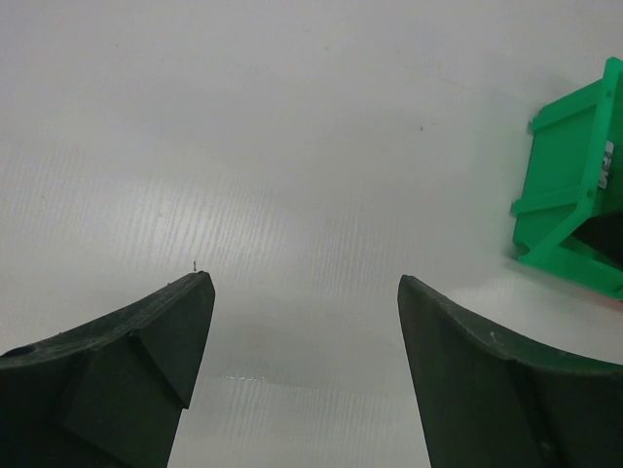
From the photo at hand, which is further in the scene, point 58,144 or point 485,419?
point 58,144

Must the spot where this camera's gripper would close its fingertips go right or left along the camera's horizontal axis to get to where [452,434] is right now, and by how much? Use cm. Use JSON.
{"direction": "right", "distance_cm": 3.6}

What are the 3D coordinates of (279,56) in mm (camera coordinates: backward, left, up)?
(-323, 30, 154)

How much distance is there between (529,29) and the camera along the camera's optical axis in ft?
1.313

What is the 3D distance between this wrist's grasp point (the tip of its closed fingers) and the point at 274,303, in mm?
158

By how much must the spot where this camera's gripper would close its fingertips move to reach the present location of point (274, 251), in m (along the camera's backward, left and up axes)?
(-0.155, 0.028, 0.006)

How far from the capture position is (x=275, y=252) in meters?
0.305

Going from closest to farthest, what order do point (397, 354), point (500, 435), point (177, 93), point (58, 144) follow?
point (500, 435)
point (58, 144)
point (177, 93)
point (397, 354)

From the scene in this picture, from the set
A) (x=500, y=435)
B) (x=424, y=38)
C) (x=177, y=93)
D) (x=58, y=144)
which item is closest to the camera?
(x=500, y=435)

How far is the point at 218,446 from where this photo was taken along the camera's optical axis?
0.279 m

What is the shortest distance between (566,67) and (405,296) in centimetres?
41.8

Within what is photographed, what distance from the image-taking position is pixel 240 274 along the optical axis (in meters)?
0.296

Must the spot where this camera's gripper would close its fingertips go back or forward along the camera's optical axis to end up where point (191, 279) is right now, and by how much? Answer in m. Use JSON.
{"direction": "back", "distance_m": 0.018}

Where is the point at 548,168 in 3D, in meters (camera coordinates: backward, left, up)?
(-0.350, -0.216, 0.064)

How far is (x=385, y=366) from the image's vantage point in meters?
0.320

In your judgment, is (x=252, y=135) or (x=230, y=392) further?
(x=252, y=135)

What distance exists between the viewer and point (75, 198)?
270 millimetres

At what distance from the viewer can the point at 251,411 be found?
0.288 meters

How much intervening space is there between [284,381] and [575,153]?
0.310 meters

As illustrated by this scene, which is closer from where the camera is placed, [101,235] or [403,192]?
[101,235]

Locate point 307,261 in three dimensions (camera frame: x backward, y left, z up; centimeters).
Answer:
(-31.1, 0.7, -1.9)

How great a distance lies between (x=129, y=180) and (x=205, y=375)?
15.5cm

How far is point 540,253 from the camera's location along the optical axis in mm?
328

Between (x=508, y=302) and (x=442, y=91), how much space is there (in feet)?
0.692

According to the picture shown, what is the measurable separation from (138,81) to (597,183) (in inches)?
14.61

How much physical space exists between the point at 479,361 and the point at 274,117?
280 millimetres

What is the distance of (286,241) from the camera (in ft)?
1.011
